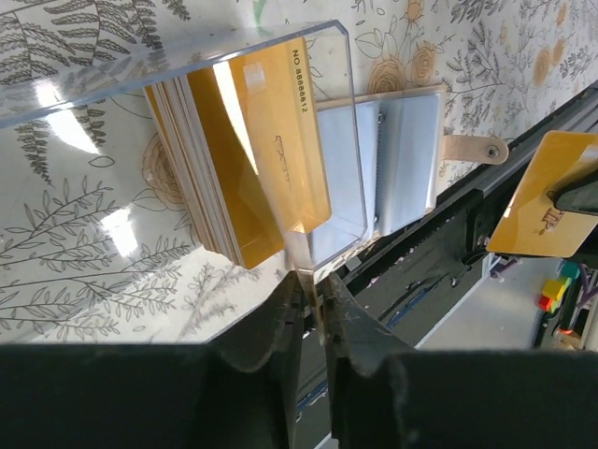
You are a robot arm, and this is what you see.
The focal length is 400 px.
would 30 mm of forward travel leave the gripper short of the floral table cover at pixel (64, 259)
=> no
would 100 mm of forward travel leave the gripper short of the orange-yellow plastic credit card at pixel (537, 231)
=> no
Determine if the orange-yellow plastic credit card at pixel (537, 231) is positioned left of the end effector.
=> no
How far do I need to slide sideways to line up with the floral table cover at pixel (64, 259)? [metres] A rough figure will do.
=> 0.10 m to the left
